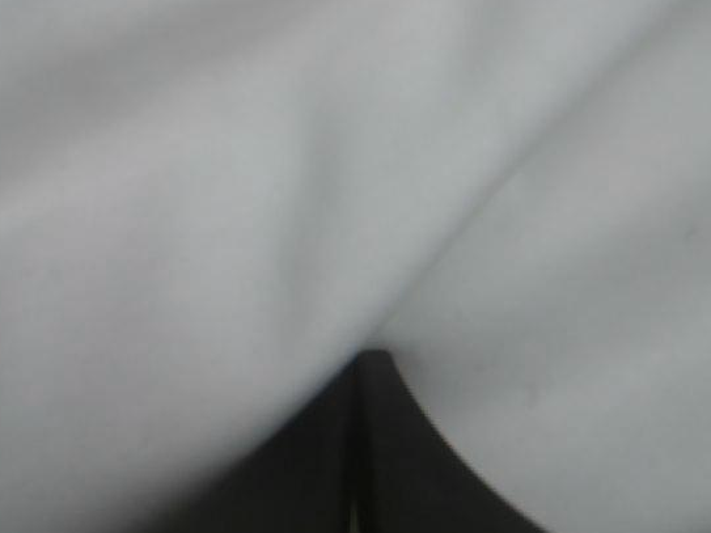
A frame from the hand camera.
Depth of pixel 457,177 from the viewer?
Answer: It's 119mm away.
Depth of pixel 210,317 from the viewer?
Answer: It's 113mm away.
Depth of pixel 338,68 from the viewer?
Answer: It's 118mm away.
Depth of pixel 41,170 from the viewer?
Answer: It's 111mm away.
Depth of pixel 12,269 from the viewer?
Answer: It's 111mm away.
Depth of pixel 81,143 from the viewer?
Answer: It's 112mm away.
Taking 300mm as the threshold, is pixel 83,351 beyond it from the camera?
Answer: No
Find the real distance, not the image one, between pixel 12,269 and pixel 210,317.
Answer: About 34mm apart.
